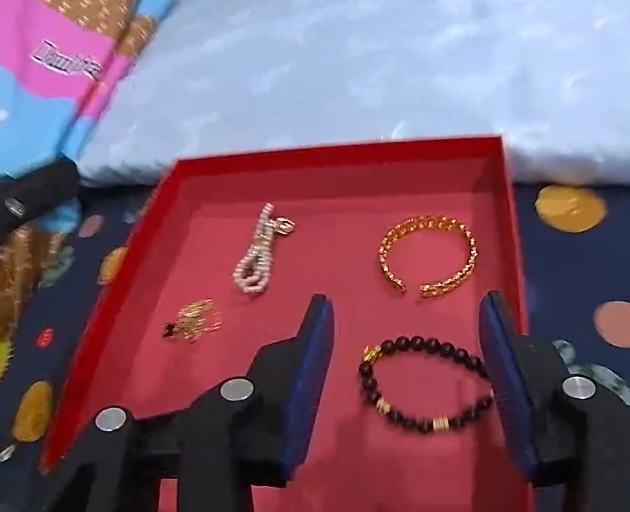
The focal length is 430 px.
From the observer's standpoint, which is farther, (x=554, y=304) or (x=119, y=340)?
(x=119, y=340)

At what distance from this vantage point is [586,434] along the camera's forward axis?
60 mm

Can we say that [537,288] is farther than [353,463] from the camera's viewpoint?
Yes

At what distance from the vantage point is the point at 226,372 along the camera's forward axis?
0.253 m

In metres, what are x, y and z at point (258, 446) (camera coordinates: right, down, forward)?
(-0.012, 0.035, 0.076)

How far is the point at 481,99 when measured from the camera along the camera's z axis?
0.285m

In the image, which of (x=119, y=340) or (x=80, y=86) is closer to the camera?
(x=119, y=340)

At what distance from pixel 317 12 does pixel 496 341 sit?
470 mm

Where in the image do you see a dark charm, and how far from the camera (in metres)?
[171,330], 0.281 metres

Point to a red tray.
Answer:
[334, 160]

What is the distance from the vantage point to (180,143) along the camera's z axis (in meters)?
0.355

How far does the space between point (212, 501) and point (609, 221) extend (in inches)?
10.72

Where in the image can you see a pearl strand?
(261,251)

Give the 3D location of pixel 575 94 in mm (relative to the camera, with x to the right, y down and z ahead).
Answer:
(189, -117, 263)

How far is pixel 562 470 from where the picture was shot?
62mm

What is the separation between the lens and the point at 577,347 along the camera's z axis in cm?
19.7

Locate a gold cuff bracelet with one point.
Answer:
(429, 258)

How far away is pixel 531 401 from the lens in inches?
2.87

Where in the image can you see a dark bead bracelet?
(425, 385)

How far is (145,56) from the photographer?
1.662ft

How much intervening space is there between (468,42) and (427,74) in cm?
6.5

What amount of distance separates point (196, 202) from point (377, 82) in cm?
17.5
